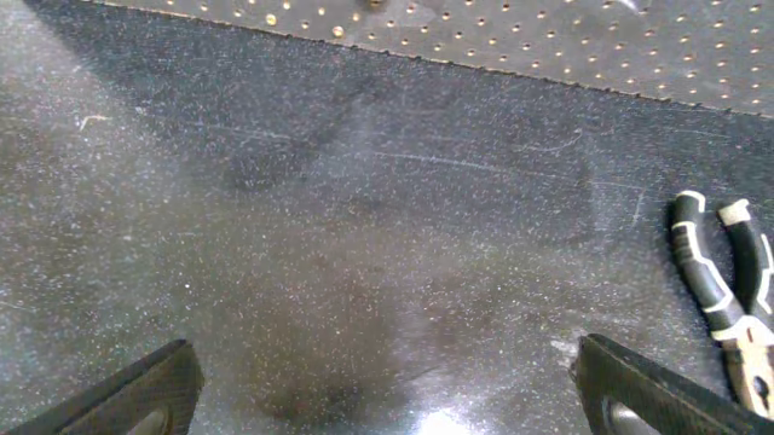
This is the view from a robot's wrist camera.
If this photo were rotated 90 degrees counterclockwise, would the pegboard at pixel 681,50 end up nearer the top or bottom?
Top
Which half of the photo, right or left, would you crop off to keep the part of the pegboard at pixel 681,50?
Left
